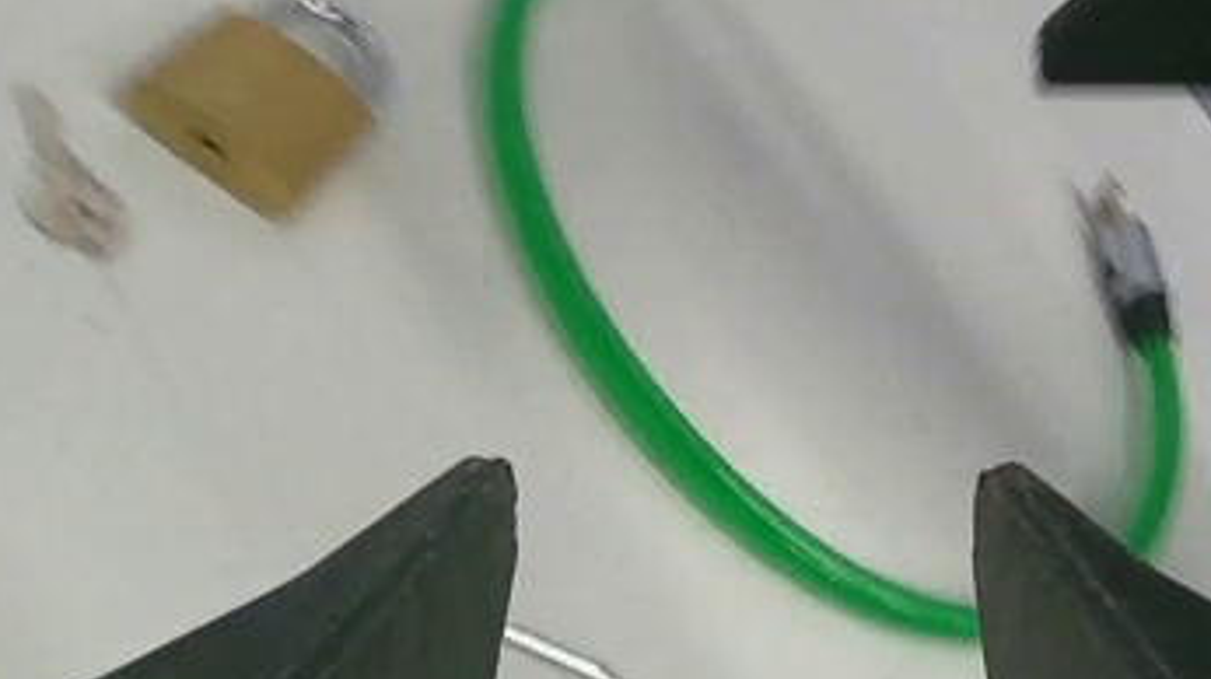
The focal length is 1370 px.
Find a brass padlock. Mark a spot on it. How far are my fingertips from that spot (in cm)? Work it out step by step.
Where the fingertips would meet: pixel (736, 492), depth ≈ 14.9 cm
Brass padlock: pixel (260, 99), depth ≈ 33.2 cm
Forward = object depth − fingertip depth = 33.2 − 14.9 = 18.3 cm
Right of the fingertips ≈ -12.1 cm
Down from the fingertips ≈ -7.3 cm
Distance = √(forward² + right² + down²) = √(18.3² + (-12.1)² + (-7.3)²) = 23.1 cm
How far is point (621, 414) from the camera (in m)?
0.36
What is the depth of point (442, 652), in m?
0.12
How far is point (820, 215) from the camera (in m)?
0.47
